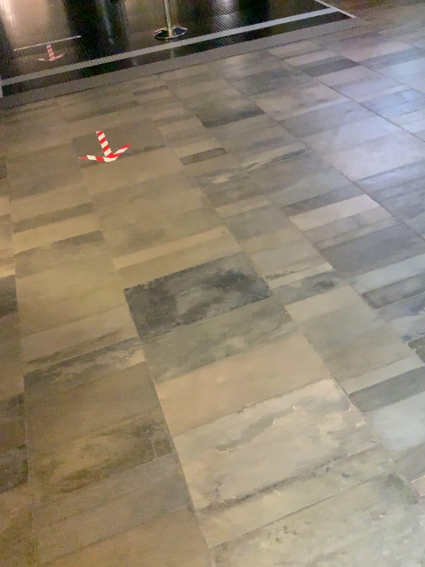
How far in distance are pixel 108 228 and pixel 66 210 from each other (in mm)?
355

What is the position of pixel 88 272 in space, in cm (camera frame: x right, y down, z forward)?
(-59, -2, 225)

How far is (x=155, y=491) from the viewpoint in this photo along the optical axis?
142 cm

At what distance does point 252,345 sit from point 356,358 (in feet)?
1.26

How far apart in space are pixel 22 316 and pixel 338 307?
1.36m

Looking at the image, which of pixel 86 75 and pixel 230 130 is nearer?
pixel 230 130

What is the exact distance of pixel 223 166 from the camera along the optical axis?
288 cm

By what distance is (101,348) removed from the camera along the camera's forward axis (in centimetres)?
188

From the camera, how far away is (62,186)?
9.59ft

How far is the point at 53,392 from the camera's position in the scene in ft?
5.69

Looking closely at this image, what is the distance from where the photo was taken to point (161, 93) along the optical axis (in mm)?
3953

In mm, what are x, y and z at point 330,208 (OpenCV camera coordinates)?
(612, -358, 2434)

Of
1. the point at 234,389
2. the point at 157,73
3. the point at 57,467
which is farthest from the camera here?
the point at 157,73

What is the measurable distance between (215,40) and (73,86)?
1.56 metres

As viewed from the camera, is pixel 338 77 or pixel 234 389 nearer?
pixel 234 389

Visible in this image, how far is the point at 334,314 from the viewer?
188cm

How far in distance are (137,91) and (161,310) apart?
8.96 ft

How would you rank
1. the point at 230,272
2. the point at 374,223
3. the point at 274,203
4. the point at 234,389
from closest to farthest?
the point at 234,389 < the point at 230,272 < the point at 374,223 < the point at 274,203

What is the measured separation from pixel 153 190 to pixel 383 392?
174 centimetres

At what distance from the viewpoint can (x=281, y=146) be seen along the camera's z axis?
3.00 meters

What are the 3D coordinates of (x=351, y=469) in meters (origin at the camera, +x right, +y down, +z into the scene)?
(0.42, 0.57, 1.40)

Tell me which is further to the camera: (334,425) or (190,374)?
(190,374)

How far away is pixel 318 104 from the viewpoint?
3426mm
